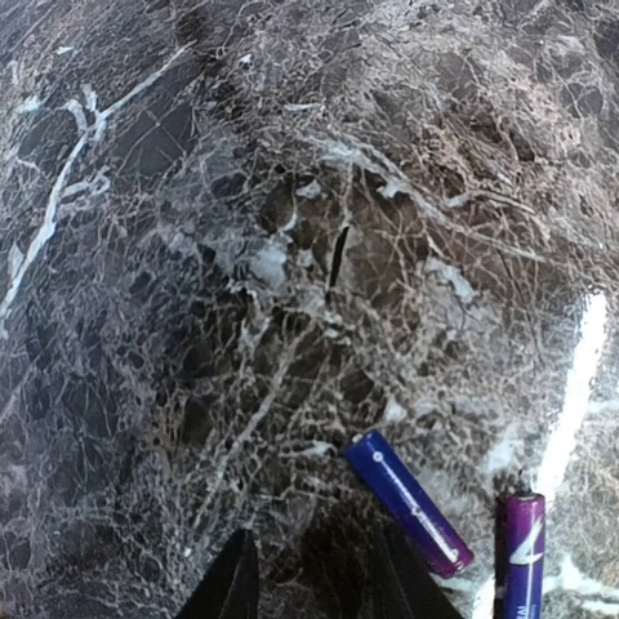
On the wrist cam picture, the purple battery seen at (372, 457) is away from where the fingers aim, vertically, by 0.6 inches up.
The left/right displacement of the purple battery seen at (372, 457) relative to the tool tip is 0.5 inches right.
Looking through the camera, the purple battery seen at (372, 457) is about 3.9 inches away.
